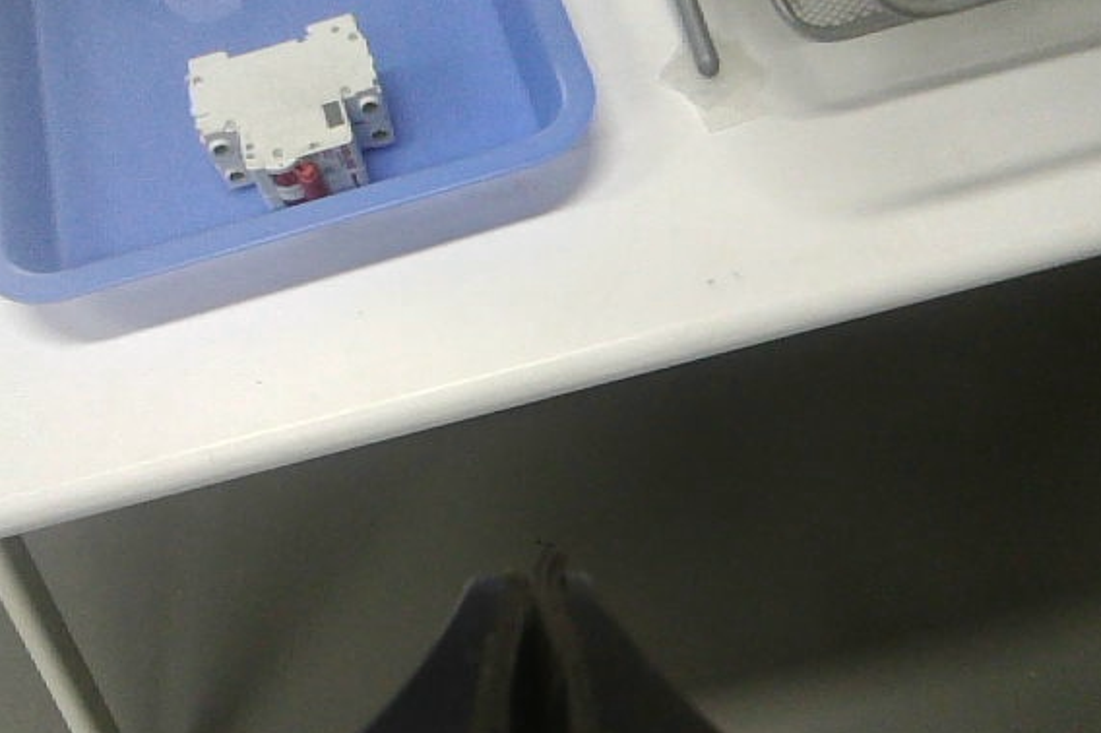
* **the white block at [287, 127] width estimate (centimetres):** 7.4
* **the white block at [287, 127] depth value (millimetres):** 380
